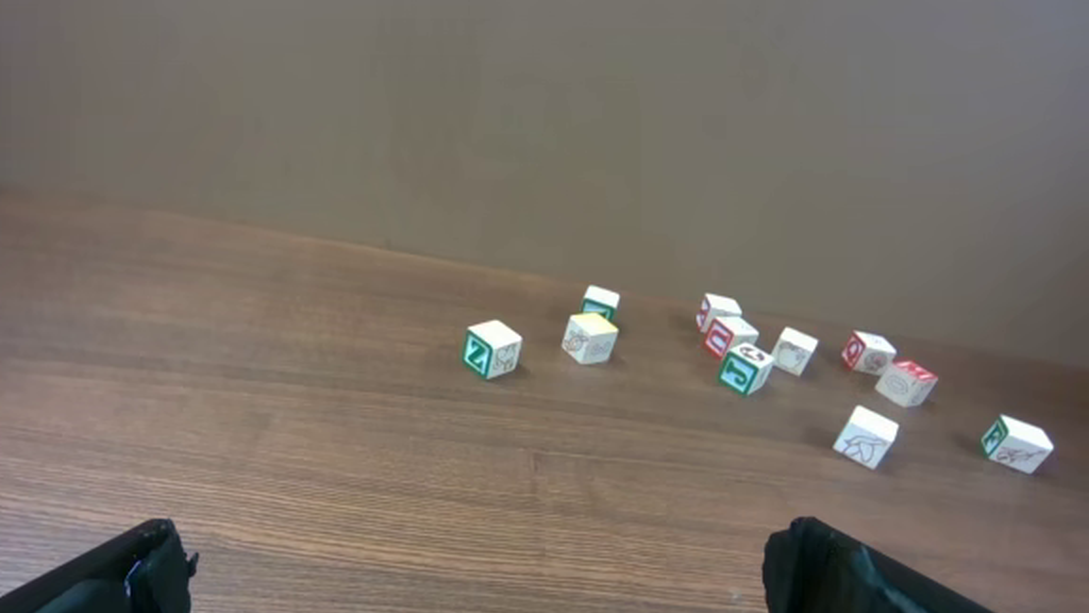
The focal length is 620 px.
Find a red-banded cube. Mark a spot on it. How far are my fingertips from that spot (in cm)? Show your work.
Where the fingertips would meet: at (479, 551), depth ≈ 9.5 cm
Red-banded cube: at (731, 332), depth ≈ 54.3 cm
Ahead = object depth - fingertip depth = 54.3 - 9.5 = 44.8 cm
Right of the fingertips ≈ 21.9 cm
Down from the fingertips ≈ -3.6 cm
Distance = sqrt(ahead^2 + right^2 + down^2) = sqrt(44.8^2 + 21.9^2 + (-3.6)^2) = 50.0 cm
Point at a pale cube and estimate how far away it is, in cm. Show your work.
Pixel: (869, 434)
Edges: (855, 460), (877, 415)
Span in the image = sqrt((877 - 855)^2 + (460 - 415)^2) = 50 px
Real span ≈ 3.8 cm
Depth = focal length * real span / span in the image = 620 * 3.8 / 50 = 47.1 cm
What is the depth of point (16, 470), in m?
0.302
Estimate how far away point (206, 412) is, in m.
0.365
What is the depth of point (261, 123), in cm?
56.3
